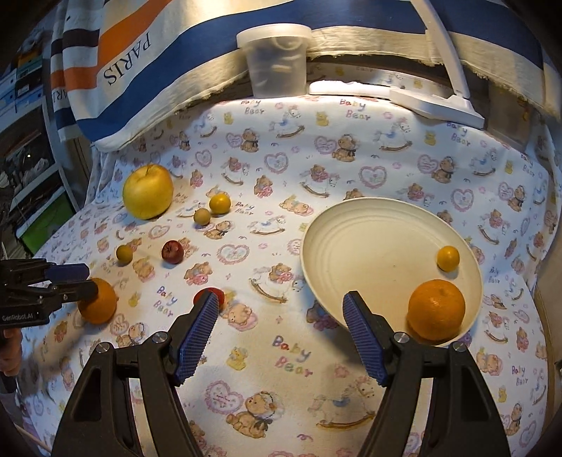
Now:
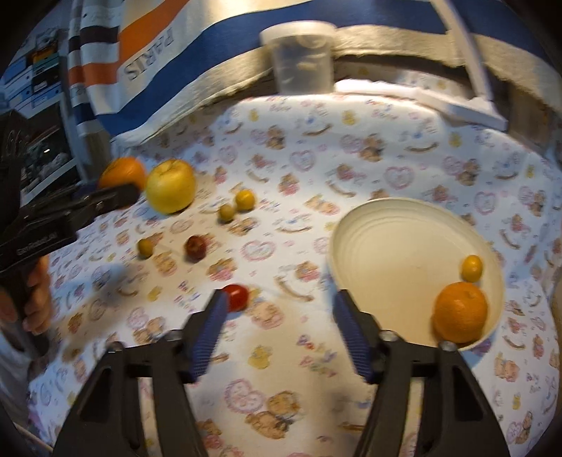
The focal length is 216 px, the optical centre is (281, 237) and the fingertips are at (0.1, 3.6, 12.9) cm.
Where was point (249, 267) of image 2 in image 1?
[224, 270]
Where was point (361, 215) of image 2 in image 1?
[336, 215]
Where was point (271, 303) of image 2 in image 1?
[246, 306]
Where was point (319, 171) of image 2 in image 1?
[293, 172]
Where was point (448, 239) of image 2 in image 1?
[424, 237]
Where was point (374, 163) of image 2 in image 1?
[347, 163]
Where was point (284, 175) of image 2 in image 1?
[258, 178]
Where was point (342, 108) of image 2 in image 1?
[316, 110]
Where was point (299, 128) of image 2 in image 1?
[273, 130]
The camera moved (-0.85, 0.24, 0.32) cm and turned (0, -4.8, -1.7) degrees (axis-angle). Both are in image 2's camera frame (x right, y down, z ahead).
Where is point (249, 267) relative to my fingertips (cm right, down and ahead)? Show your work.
In image 1: (224, 270)
Lens distortion: small
With the camera's turn undone = (224, 270) rotated by (0, 4.8, 1.7) degrees = (242, 268)
Parallax in x = 242 - 249 = -7 px, too small to triangulate
Depth by eye ≈ 21.3 cm
Right of the camera = (x - centre x) · depth / focal length = (249 - 281) · 21.3 / 216 = -3.2 cm
Down from the camera = (y - centre y) · depth / focal length = (267 - 237) · 21.3 / 216 = 3.0 cm
Offset = (right, down, depth) - fingertips = (-3.2, 3.0, 21.3) - (0.1, 3.6, 12.9) = (-3.3, -0.6, 8.4) cm
Is that point where the fingertips would close? no
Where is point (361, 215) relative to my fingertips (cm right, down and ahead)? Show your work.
In image 1: (336, 215)
Lens distortion: small
With the camera's turn undone = (336, 215) rotated by (0, 4.8, 1.7) degrees = (356, 216)
Parallax in x = 356 - 361 = -5 px, too small to triangulate
Depth by eye ≈ 23.2 cm
Right of the camera ≈ 9.2 cm
Down from the camera ≈ -2.5 cm
Offset = (right, down, depth) - fingertips = (9.2, -2.5, 23.2) - (0.1, 3.6, 12.9) = (9.1, -6.1, 10.3) cm
Is that point where the fingertips would close? no
